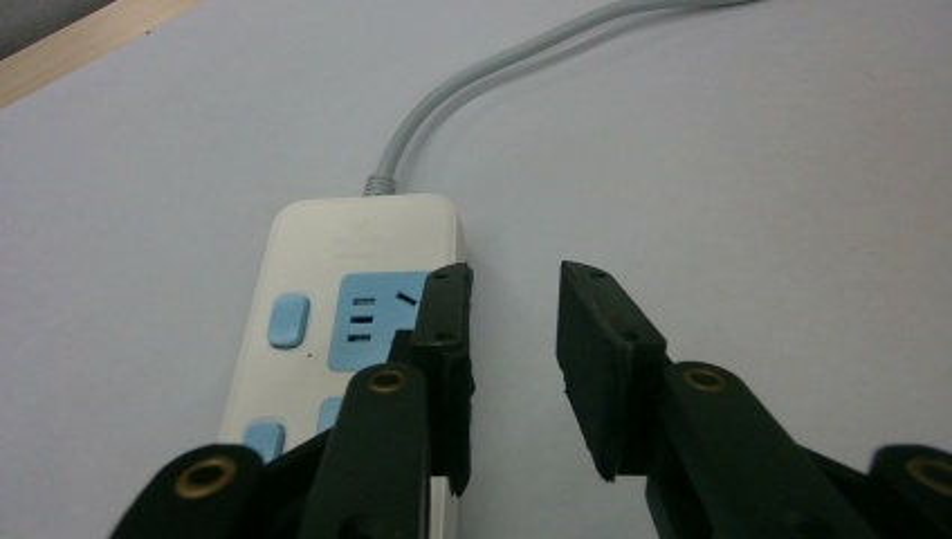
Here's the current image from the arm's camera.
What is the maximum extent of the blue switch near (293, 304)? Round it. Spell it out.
Two centimetres.

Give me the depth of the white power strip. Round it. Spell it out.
Seventeen centimetres.

